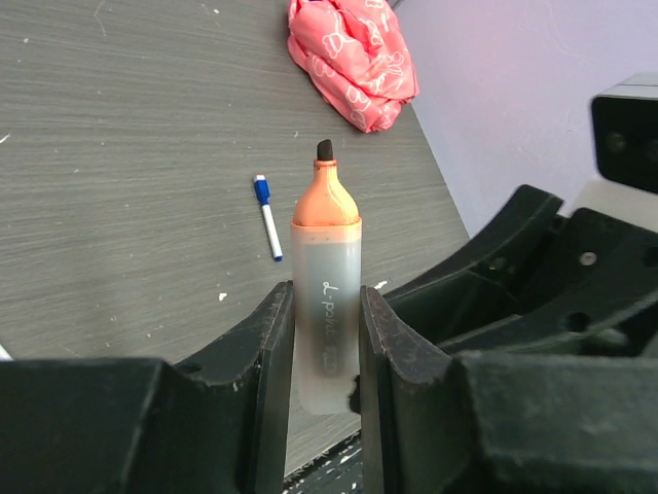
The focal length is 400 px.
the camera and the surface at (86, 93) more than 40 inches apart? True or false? False
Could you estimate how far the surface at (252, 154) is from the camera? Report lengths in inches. Roughly 20.4 inches
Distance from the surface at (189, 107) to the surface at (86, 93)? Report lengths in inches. Roughly 4.3 inches
